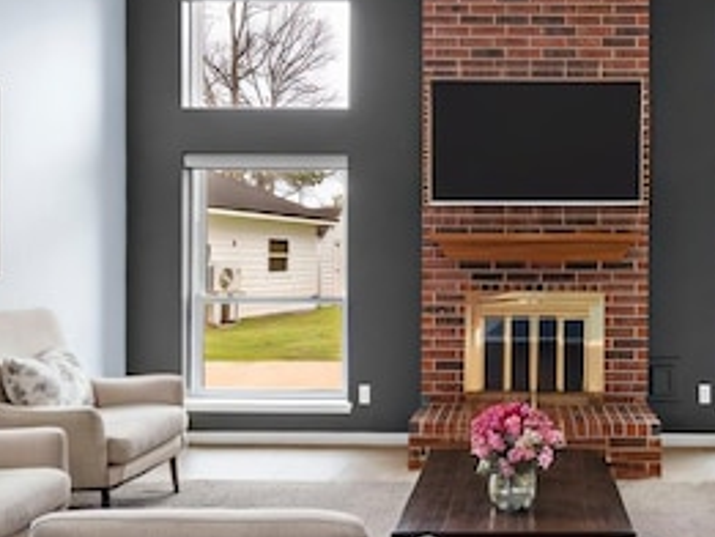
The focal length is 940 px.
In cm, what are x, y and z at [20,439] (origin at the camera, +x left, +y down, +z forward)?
(126, 65, 395)

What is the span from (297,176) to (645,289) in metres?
2.37

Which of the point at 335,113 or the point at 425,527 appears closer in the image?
the point at 425,527

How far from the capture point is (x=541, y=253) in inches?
219

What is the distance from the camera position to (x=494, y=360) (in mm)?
5736

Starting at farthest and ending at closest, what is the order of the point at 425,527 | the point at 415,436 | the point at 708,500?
the point at 415,436, the point at 708,500, the point at 425,527

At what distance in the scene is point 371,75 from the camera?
6.04 meters

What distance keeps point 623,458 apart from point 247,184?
298 cm

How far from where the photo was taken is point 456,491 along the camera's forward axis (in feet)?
11.6

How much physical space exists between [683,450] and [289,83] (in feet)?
11.4

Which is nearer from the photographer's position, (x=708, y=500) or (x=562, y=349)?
(x=708, y=500)

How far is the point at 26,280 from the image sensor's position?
5356mm

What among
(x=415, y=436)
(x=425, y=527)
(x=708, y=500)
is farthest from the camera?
(x=415, y=436)

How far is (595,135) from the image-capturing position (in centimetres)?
548

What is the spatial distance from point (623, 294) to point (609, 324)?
0.20 metres

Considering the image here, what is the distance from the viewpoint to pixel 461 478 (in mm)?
3746

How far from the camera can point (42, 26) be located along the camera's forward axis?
5.46m

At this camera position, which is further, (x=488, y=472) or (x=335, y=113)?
(x=335, y=113)

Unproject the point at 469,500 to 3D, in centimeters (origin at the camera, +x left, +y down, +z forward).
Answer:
(-41, 84, 341)

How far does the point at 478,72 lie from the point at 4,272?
2818 mm

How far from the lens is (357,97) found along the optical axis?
6.06 meters

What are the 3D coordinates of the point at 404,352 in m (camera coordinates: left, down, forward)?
(-0.31, 0.53, 6.05)

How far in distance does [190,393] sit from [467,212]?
2186 mm
